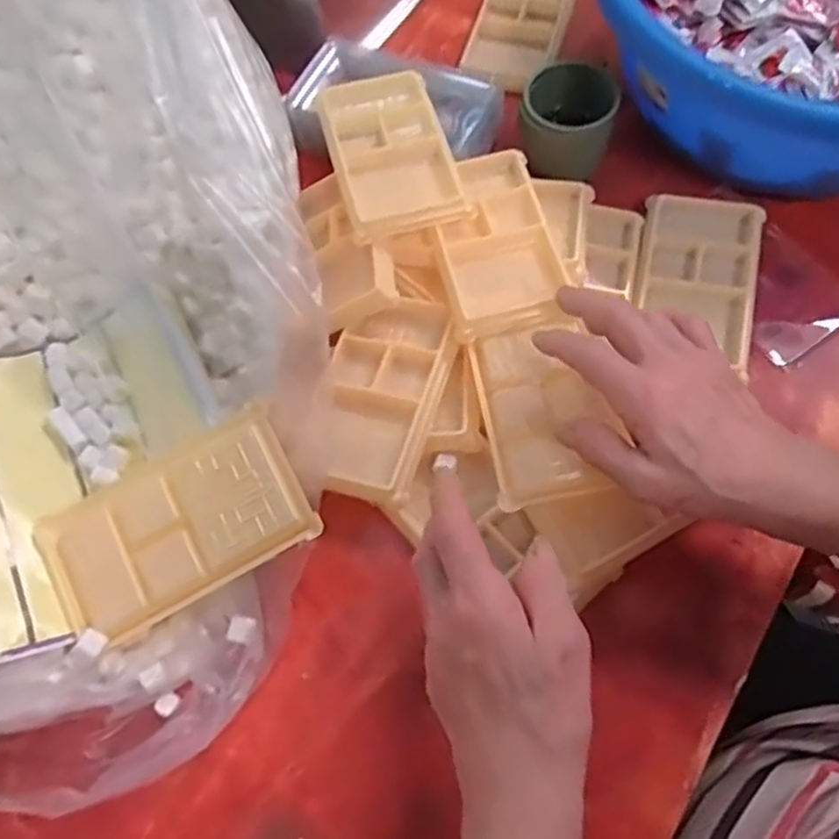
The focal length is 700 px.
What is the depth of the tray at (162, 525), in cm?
37.1
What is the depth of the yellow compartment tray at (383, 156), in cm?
47.5
